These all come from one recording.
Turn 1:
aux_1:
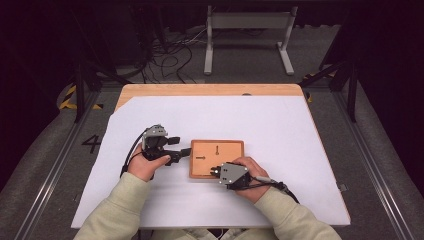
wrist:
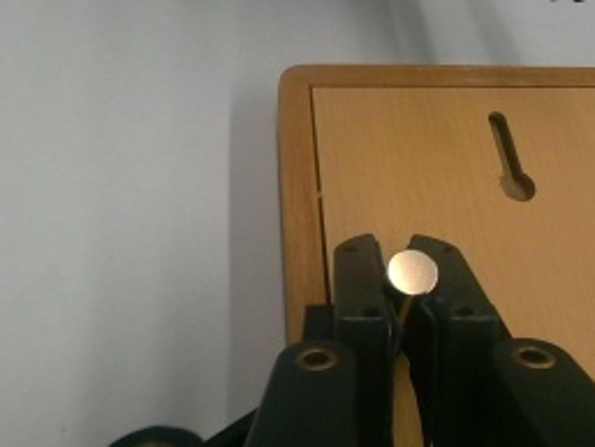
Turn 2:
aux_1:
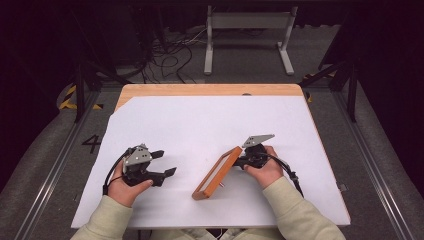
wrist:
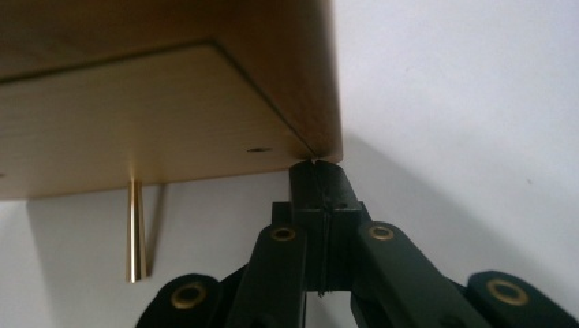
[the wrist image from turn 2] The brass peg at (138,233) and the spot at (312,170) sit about 0.09 m from each other.
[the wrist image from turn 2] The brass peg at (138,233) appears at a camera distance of 0.13 m.
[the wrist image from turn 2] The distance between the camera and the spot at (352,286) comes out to 0.08 m.
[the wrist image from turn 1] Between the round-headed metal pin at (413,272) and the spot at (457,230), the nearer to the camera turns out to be the round-headed metal pin at (413,272).
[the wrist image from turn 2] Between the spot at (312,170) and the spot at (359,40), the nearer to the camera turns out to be the spot at (312,170).
